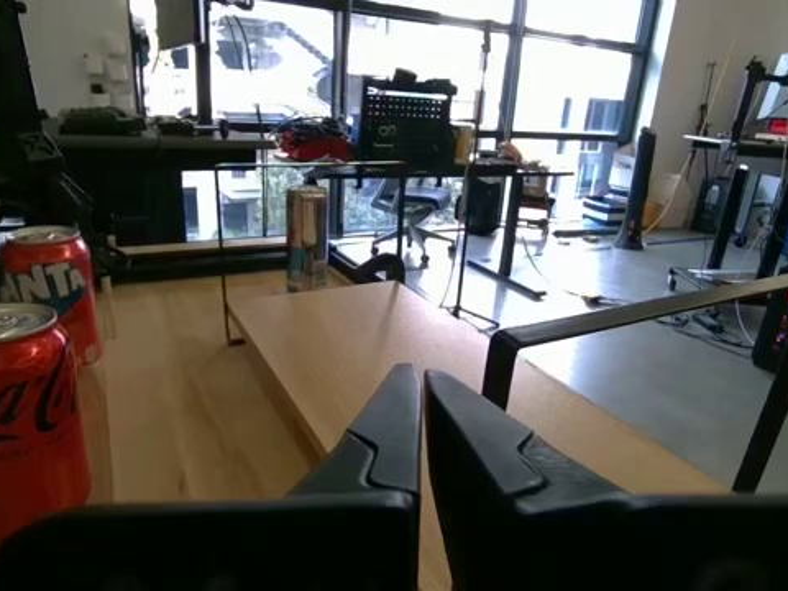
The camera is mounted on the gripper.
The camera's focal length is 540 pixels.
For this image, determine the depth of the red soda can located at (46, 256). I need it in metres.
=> 0.428
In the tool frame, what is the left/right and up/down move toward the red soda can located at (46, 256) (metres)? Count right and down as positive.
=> (-0.283, 0.063)
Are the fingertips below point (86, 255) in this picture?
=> yes
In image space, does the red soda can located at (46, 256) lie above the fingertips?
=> yes
